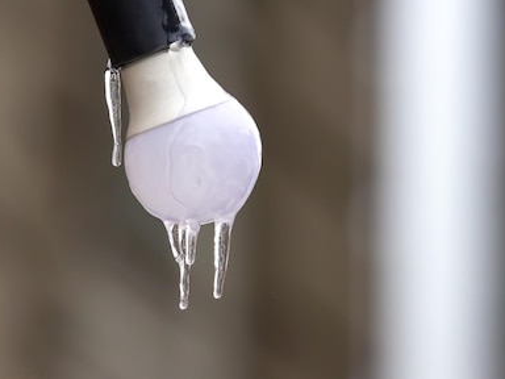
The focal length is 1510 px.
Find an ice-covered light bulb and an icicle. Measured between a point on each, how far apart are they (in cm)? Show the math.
Ice-covered light bulb: at (167, 100), depth ≈ 62.3 cm
Icicle: at (115, 111), depth ≈ 67.6 cm
Difference across the image ≈ 2.3 cm
Depth difference = 67.6 − 62.3 = 5.3 cm
Distance = √(difference across the image² + depth difference²) = √(2.3² + 5.3²) = 5.8 cm
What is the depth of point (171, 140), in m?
0.617
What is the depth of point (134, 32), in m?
0.621
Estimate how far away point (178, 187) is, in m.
0.613
